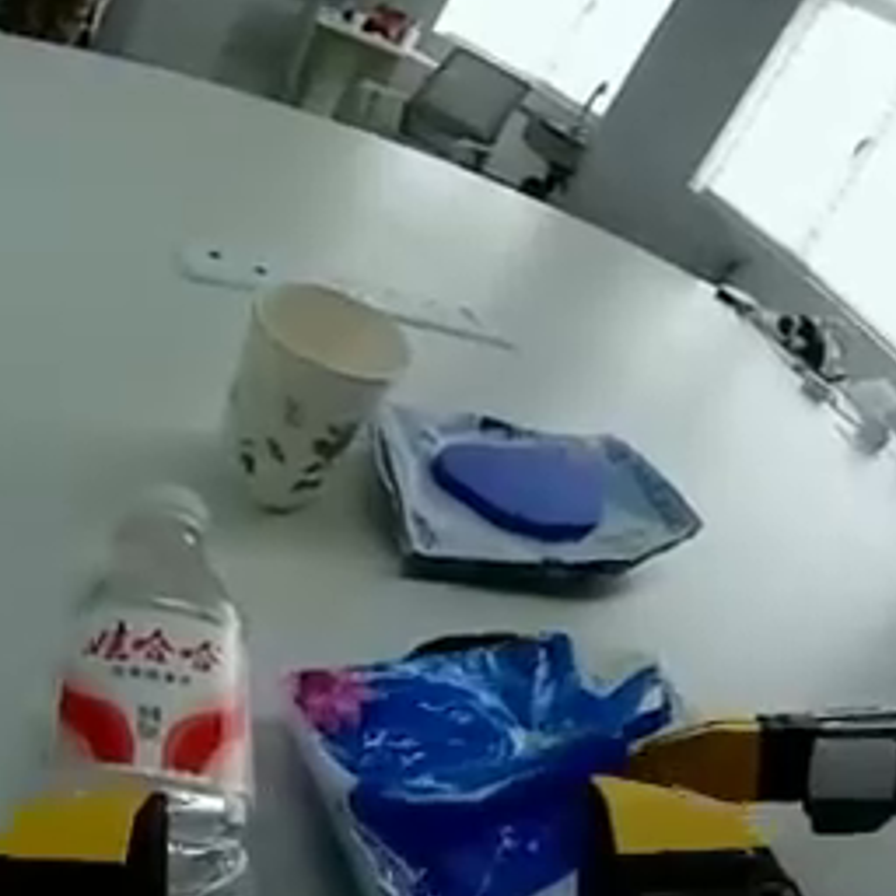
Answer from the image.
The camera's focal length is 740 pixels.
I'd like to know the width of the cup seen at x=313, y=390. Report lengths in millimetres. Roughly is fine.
57
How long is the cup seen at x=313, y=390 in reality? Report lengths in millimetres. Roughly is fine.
94
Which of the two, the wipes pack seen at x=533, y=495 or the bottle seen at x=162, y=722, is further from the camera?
wipes pack
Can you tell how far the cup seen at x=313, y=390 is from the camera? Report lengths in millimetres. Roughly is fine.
275
